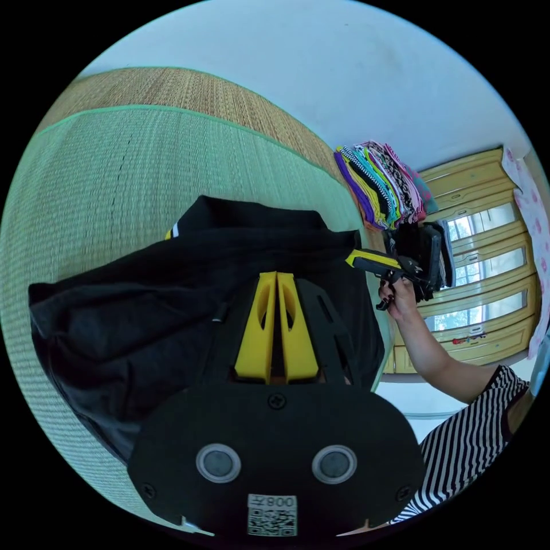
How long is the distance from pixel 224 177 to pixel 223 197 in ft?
0.127

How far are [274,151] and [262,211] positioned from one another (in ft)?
0.703

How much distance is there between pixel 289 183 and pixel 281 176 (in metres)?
0.022

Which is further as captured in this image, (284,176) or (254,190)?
(284,176)

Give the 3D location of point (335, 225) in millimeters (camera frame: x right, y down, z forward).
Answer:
(164, -150, 426)

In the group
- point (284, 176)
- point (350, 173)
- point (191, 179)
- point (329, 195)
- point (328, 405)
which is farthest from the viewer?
point (350, 173)

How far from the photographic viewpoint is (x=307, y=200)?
1.136 feet

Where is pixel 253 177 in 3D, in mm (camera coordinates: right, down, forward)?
(-42, -172, 241)

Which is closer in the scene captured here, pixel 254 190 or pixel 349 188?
pixel 254 190

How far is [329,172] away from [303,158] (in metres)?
0.196

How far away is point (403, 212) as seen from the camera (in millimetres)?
572

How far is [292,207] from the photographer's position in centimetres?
29.7

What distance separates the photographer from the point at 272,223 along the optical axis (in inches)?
8.93

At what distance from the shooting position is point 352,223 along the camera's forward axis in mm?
557

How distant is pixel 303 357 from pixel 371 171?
0.845m

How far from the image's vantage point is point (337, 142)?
0.654m

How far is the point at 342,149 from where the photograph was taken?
614 millimetres

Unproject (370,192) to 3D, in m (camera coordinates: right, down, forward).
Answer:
(0.432, -0.400, 0.613)

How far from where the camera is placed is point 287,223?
247 mm

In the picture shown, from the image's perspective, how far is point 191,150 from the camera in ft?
0.551

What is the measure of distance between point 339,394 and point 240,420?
36 millimetres

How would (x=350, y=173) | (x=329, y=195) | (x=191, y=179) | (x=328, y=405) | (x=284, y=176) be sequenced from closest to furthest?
(x=328, y=405) → (x=191, y=179) → (x=284, y=176) → (x=329, y=195) → (x=350, y=173)

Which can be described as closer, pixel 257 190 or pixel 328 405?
pixel 328 405
